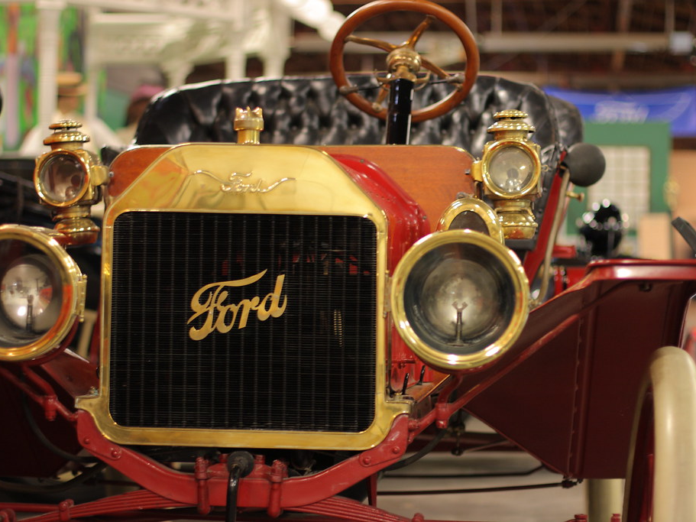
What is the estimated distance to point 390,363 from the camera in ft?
6.02

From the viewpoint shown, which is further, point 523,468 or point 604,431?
point 523,468

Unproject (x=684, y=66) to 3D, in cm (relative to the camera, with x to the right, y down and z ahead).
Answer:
(714, -411, 1915)

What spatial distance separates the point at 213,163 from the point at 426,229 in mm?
620

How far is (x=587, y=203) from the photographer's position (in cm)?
1027

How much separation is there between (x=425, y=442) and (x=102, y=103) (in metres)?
9.71

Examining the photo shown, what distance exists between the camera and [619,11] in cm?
1526

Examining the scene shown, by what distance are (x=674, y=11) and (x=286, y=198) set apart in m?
15.9

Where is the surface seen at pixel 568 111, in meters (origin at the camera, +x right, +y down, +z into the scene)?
(0.86, -0.58, 3.50)

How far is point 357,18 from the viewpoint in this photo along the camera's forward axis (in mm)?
2580

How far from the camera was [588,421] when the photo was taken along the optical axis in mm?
2145

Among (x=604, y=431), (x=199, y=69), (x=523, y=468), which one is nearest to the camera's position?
(x=604, y=431)

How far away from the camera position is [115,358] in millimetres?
1829

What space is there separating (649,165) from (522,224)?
33.1 ft

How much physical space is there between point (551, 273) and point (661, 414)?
1.58m

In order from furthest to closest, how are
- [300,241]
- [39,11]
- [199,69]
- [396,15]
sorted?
[199,69], [396,15], [39,11], [300,241]

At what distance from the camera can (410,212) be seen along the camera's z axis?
83.4 inches

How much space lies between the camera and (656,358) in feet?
5.88

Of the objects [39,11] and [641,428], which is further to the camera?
[39,11]

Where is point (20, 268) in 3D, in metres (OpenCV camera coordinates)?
(-0.65, 0.02, 1.80)

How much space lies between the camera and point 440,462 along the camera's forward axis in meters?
4.19

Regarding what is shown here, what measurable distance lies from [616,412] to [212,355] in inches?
38.6
